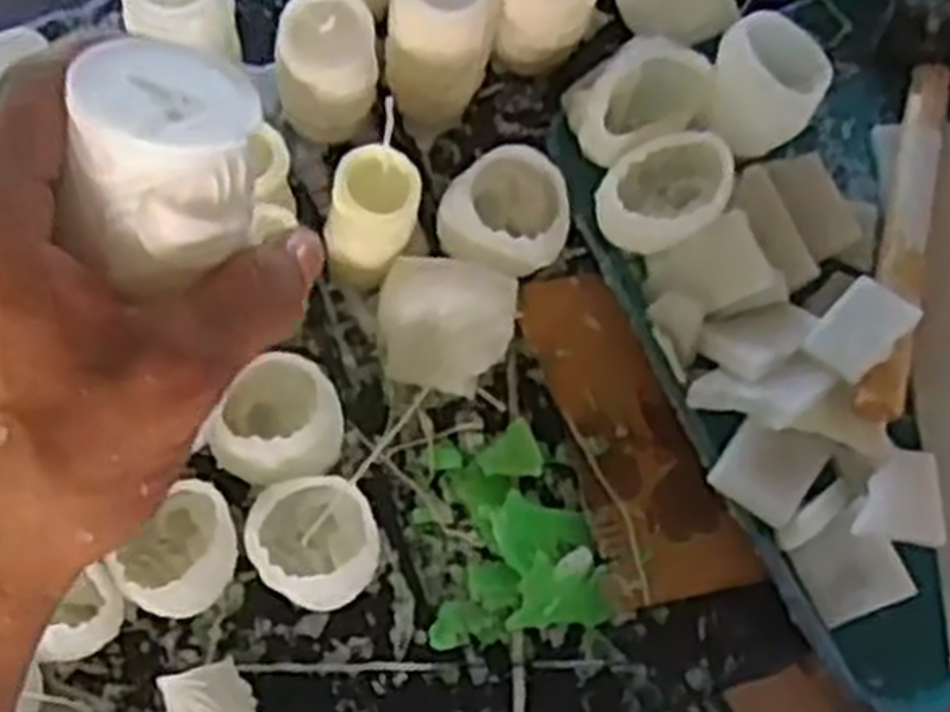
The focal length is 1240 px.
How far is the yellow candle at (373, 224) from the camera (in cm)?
76.6
